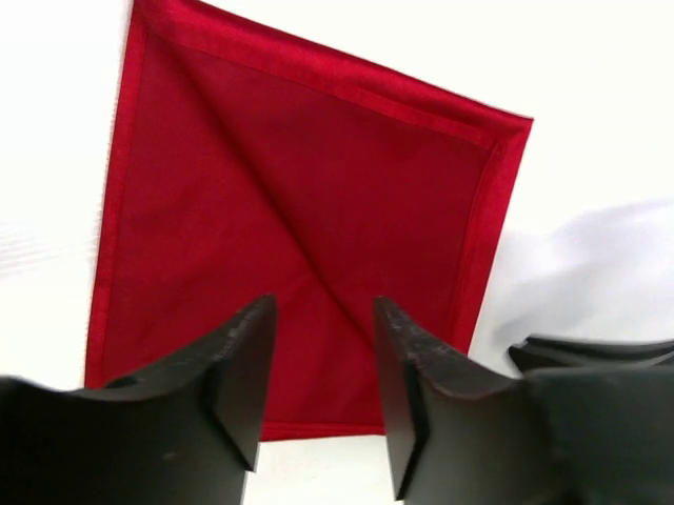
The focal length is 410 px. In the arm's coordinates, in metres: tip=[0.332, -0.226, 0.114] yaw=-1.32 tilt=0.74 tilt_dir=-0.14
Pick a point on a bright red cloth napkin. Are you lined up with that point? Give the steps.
Bright red cloth napkin: at (296, 170)
Going straight down, the gripper lands at: (275, 251)
Error right in the picture ≈ 0.013 m
Error up in the picture ≈ 0.046 m
Picture right, in the arm's axes = (cos(yaw), sin(yaw)) = (cos(-1.32), sin(-1.32)) = (0.248, -0.969)
Picture up, in the arm's axes = (-sin(yaw), cos(yaw)) = (0.969, 0.248)
Move = error right × picture right + error up × picture up = 0.013 × (0.248, -0.969) + 0.046 × (0.969, 0.248) = (0.048, -0.001) m
Goal = tip + move = (0.332, -0.226) + (0.048, -0.001) = (0.380, -0.227) m
Length of the move = √(0.048² + (-0.001)²) = 0.048 m
Lined up (within 0.02 m)? 0.048 ≥ 0.02, so no
